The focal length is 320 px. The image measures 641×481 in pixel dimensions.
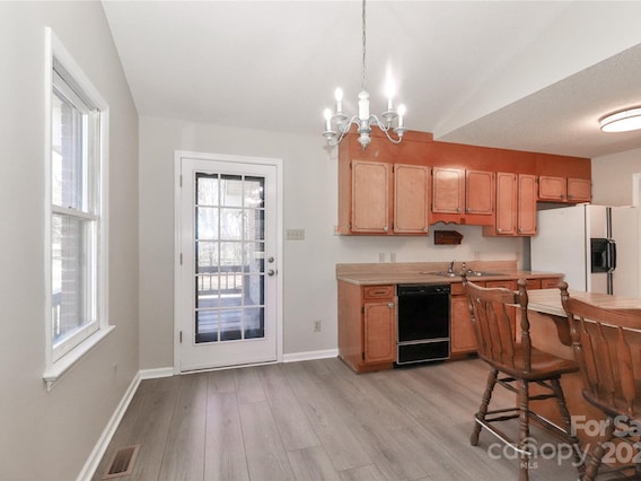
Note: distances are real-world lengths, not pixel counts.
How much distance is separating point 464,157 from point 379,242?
147 cm

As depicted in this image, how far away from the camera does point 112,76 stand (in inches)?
90.1

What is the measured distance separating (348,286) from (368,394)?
1098 millimetres

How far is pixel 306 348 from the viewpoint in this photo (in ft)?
11.8

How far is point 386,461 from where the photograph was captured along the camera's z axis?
1887mm

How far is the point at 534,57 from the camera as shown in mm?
2594

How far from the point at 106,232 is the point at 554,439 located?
3215 millimetres

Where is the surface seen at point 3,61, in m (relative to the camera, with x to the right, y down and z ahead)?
(-1.07, -0.61, 1.11)

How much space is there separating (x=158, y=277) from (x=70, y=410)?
1711mm

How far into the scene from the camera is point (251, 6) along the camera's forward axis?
2218mm

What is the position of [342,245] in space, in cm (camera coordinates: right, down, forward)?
(26, 6, 376)

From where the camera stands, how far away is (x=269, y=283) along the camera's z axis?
3.51 metres

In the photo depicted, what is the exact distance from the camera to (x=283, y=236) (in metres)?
3.53

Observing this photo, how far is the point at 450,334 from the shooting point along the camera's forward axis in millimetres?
3405

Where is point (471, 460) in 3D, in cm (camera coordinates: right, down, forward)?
(90, 130, 188)

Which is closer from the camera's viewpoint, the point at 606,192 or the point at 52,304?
the point at 52,304

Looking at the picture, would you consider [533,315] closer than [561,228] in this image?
Yes

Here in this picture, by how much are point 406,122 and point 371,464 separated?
317 cm

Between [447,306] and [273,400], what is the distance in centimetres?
199

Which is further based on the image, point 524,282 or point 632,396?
point 524,282

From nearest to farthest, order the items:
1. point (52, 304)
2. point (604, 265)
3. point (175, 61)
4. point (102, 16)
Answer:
point (52, 304), point (102, 16), point (175, 61), point (604, 265)

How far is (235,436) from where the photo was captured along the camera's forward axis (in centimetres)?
216

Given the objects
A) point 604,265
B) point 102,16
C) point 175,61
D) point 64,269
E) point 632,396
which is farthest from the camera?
point 604,265
